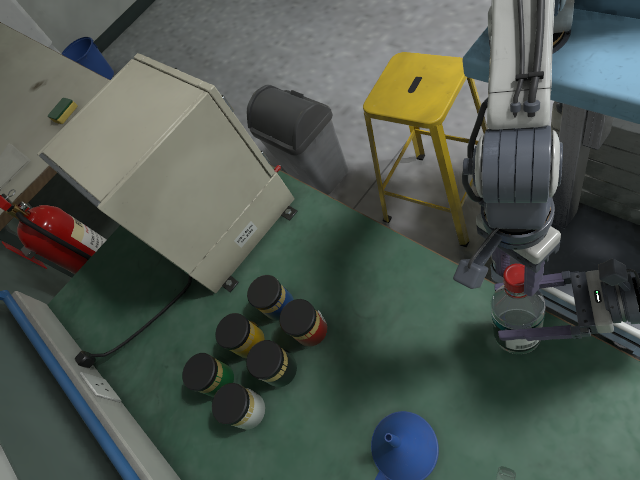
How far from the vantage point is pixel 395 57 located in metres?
1.570

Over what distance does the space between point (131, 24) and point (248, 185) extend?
346.1 centimetres

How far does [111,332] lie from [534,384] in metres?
0.948

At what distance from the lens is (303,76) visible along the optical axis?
2.712m

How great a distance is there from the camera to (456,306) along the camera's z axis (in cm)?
89.0

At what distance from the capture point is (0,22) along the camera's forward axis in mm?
2427

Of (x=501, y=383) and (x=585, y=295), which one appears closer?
(x=585, y=295)

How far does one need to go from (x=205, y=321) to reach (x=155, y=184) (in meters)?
0.365

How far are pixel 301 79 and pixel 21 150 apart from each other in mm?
1518

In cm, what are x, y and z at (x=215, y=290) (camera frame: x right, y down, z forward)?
(-24.4, 11.8, 109.3)

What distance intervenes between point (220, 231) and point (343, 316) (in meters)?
0.324

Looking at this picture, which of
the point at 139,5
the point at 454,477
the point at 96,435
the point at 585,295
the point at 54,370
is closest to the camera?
the point at 585,295

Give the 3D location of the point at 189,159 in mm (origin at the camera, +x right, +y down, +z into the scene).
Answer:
(-245, -151, 880)

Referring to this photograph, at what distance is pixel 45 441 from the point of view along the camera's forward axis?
2.668 ft

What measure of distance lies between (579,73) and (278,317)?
70.6cm

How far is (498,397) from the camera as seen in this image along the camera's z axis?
79.1 centimetres

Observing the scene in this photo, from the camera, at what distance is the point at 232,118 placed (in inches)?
35.83

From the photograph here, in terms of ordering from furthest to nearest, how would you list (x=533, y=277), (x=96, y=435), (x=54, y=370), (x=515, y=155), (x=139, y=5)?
1. (x=139, y=5)
2. (x=54, y=370)
3. (x=96, y=435)
4. (x=533, y=277)
5. (x=515, y=155)

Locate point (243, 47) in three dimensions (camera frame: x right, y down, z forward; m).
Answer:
(-0.501, -1.260, 3.064)

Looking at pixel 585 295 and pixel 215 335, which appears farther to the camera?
pixel 215 335

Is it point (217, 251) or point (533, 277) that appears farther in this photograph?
point (217, 251)

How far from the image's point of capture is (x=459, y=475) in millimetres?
756

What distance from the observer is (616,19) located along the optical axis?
777 mm
